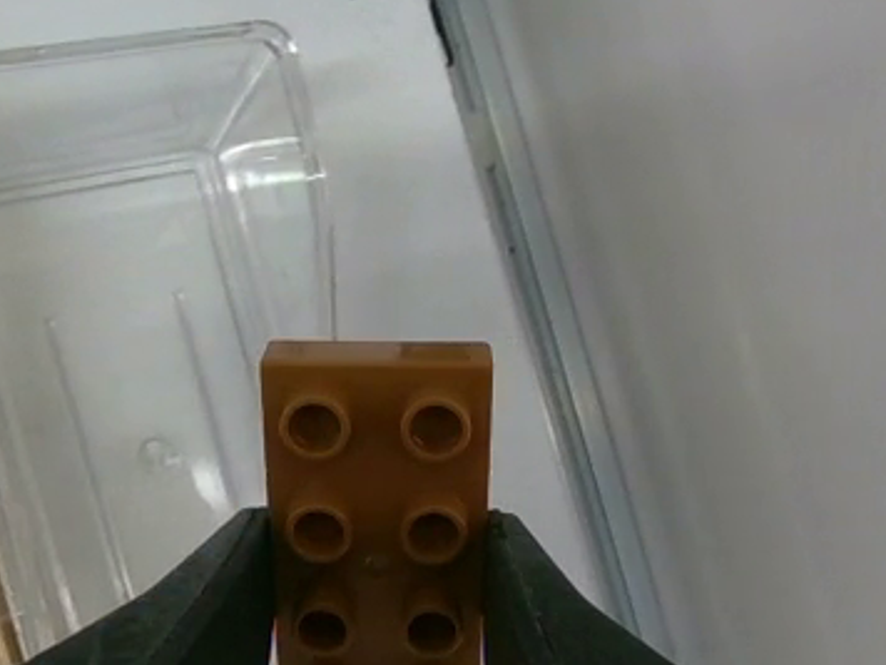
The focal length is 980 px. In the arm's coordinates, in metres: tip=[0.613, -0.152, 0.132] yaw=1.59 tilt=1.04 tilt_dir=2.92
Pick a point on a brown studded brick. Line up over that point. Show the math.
Brown studded brick: pixel (377, 491)
Spot straight below the gripper: (376, 534)
Error right in the image ≈ -0.006 m
Error up in the image ≈ 0.006 m
Image right, in the arm's axes = (cos(yaw), sin(yaw)) = (cos(1.59), sin(1.59)) = (-0.019, 1.000)
Image up, in the arm's axes = (-sin(yaw), cos(yaw)) = (-1.000, -0.019)
Move = error right × image right + error up × image up = -0.006 × (-0.019, 1.000) + 0.006 × (-1.000, -0.019) = (-0.006, -0.006) m
Target = tip + move = (0.613, -0.152) + (-0.006, -0.006) = (0.607, -0.158) m
Distance to move = √((-0.006)² + (-0.006)²) = 0.008 m
Lined up before the move (within 0.02 m)? 0.008 < 0.02, so yes
